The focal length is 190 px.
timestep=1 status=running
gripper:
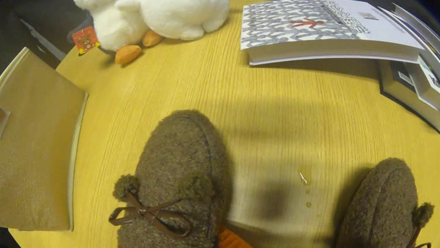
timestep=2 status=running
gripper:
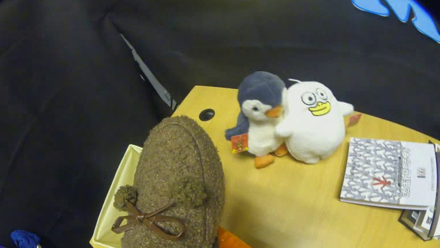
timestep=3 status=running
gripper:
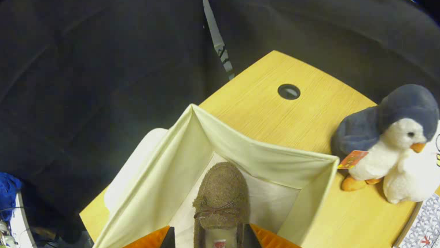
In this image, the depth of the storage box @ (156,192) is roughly 23.5 cm.
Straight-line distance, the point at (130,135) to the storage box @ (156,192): 63.8 cm.
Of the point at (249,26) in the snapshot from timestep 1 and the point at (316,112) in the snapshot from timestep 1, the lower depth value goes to the point at (316,112) in the snapshot from timestep 1.
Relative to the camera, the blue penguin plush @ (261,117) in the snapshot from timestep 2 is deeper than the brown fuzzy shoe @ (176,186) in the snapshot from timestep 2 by 24.4 cm.
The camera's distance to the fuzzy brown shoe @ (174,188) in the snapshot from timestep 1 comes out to 11.0 cm.
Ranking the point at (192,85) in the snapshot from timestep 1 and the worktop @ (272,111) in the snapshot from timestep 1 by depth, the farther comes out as the point at (192,85) in the snapshot from timestep 1.
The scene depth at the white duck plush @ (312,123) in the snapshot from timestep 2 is 34.1 cm.
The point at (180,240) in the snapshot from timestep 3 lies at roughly 27.6 cm from the camera.
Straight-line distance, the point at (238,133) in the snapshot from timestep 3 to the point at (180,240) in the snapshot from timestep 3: 25.0 cm.
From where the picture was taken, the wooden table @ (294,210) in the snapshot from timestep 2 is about 34.7 cm away.
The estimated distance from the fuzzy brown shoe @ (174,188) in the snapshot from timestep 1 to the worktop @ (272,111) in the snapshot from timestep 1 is 13.8 cm.
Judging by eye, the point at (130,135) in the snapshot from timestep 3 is 78.7 cm from the camera.
